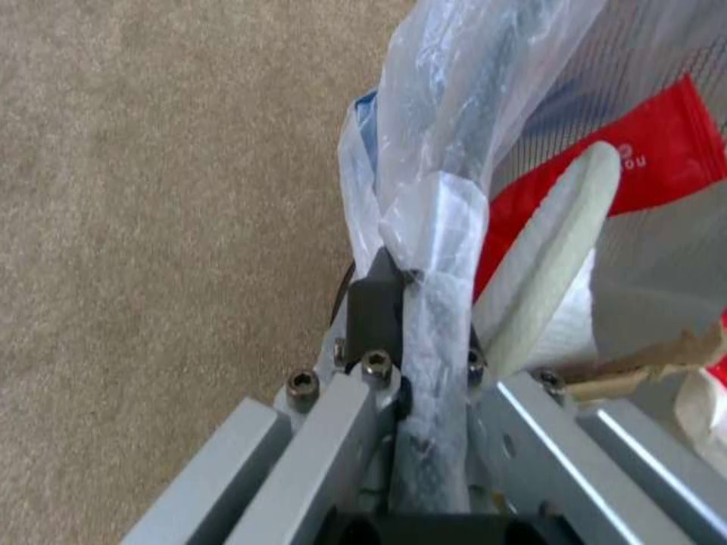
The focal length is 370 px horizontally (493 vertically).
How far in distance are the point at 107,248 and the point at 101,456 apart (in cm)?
14.7

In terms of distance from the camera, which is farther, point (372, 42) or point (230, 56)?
point (372, 42)

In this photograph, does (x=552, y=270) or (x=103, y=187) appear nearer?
(x=552, y=270)

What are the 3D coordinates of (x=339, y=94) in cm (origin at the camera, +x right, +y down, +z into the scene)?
(-2.8, -16.8, 46.0)

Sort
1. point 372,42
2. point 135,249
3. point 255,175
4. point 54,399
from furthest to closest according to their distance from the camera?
point 372,42 → point 255,175 → point 135,249 → point 54,399

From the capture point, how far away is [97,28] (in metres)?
0.400

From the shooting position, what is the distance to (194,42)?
42.3 centimetres

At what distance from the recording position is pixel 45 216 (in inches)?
13.83

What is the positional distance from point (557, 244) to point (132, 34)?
0.471 meters

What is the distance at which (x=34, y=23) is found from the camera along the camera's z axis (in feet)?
1.255

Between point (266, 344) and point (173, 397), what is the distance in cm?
9.3

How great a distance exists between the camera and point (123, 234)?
1.207ft

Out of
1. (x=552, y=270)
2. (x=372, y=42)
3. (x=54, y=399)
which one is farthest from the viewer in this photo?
(x=372, y=42)

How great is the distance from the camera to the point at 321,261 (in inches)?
16.52

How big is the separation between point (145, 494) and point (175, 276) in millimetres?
153

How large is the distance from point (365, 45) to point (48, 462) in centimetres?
47.2

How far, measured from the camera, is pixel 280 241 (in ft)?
1.349

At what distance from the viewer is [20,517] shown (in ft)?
0.985

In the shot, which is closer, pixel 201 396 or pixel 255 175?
pixel 201 396

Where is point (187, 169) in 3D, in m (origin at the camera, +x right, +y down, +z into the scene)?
(-0.190, -0.085, 0.398)

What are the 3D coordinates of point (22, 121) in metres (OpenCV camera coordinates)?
(-0.338, -0.114, 0.362)

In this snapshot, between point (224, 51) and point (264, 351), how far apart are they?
0.268m

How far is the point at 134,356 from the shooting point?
1.141 feet
